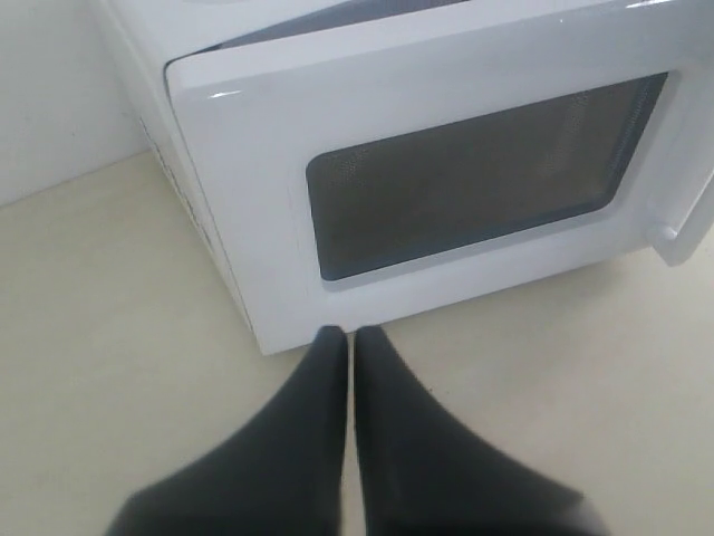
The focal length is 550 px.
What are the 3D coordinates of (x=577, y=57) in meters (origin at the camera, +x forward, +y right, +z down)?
(0.295, 0.118, -0.099)

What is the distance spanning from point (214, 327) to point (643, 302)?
0.36 metres

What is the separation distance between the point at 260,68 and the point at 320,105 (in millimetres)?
37

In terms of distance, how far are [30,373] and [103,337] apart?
5.9 centimetres

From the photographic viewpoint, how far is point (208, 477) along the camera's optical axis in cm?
6.1

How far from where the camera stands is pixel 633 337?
0.44 metres

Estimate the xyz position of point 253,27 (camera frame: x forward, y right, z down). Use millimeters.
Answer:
(268, -49, -105)

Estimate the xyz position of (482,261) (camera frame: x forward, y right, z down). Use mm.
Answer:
(434, 101, 15)

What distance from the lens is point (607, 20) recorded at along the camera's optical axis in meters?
0.28

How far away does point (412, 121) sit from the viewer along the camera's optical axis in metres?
0.30

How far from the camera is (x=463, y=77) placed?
287mm

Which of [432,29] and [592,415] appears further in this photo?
[592,415]

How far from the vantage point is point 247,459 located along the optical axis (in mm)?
65

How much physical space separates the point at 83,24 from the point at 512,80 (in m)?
0.39

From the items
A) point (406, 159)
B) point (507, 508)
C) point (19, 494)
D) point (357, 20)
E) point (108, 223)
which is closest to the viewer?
point (507, 508)

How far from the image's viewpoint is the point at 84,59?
20.05 inches

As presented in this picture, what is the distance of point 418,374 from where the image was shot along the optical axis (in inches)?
16.82

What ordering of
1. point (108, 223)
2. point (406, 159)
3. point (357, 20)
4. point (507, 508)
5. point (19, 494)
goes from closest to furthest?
point (507, 508) < point (357, 20) < point (406, 159) < point (19, 494) < point (108, 223)

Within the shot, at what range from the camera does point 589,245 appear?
1.477 ft

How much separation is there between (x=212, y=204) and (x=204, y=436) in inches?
7.83

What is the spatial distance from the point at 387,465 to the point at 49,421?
43.8 cm

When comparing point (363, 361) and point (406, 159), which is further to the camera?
point (406, 159)

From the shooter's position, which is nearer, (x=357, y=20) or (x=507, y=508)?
(x=507, y=508)
